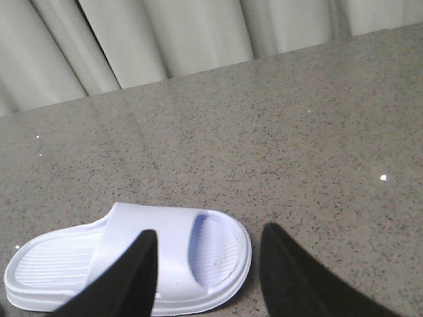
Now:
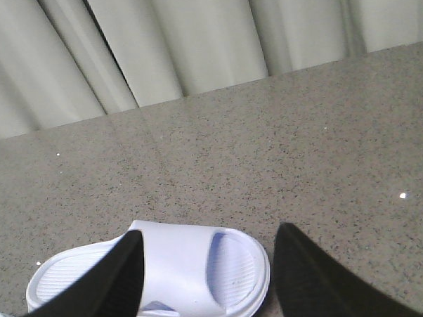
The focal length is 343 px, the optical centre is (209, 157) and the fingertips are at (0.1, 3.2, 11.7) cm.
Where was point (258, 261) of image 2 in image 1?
[240, 242]
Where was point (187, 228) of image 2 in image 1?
[170, 211]
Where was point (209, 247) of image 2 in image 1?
[192, 229]
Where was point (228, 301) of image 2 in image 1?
[209, 282]
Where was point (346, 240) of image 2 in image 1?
[326, 221]
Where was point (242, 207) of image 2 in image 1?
[225, 190]
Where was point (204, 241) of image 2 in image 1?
[187, 223]
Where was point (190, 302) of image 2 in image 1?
[172, 283]
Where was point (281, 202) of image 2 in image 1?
[264, 185]
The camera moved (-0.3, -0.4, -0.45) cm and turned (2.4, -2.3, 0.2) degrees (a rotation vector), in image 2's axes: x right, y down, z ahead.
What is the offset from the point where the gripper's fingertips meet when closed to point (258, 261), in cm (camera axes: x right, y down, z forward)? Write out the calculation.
Same point in image 1: (240, 242)
Lens distortion: small
Corrected for the turn = (240, 242) rotated by (-2.4, 2.3, -0.2) degrees = (255, 258)
Parallax in x = 255 - 258 = -3 px, too small to triangulate
Depth by eye: about 28.9 cm
Right of the camera: about 4.0 cm
Down from the camera: about 8.6 cm
From the fingertips = (right, down, depth) - fingertips = (4.0, 8.6, 28.9) - (0.1, 3.2, 11.7) = (3.9, 5.4, 17.2) cm
Between the fingers? no
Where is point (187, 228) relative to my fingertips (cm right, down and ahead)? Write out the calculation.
Same point in image 1: (170, 211)
Lens distortion: small
Corrected for the turn = (170, 211) rotated by (-2.4, 2.3, -0.2) degrees = (184, 226)
Parallax in x = 184 - 187 = -3 px, too small to triangulate
Depth by eye: about 32.1 cm
Right of the camera = (x - centre x) * depth / focal length = (187 - 209) * 32.1 / 343 = -2.1 cm
Down from the camera = (y - centre y) * depth / focal length = (228 - 157) * 32.1 / 343 = 6.6 cm
From the fingertips = (right, down, depth) - fingertips = (-2.1, 6.6, 32.1) - (0.1, 3.2, 11.7) = (-2.2, 3.4, 20.4) cm
Between the fingers? no
